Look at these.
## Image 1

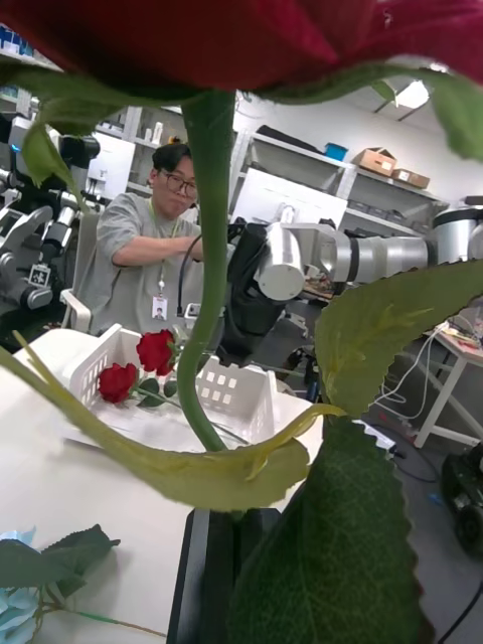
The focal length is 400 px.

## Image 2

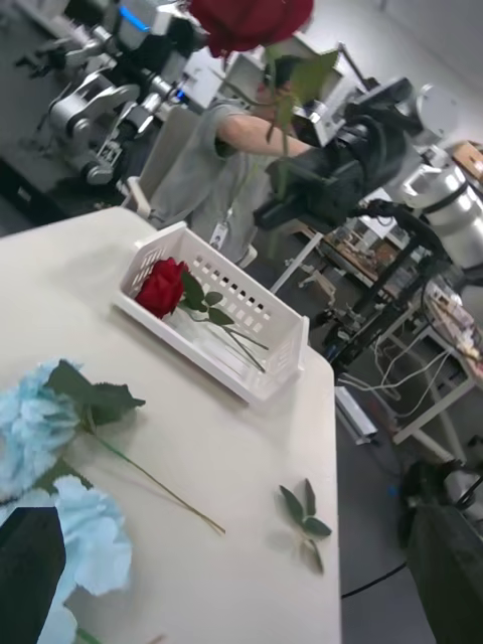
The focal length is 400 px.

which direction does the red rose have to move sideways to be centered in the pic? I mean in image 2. Right
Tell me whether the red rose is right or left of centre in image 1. Left
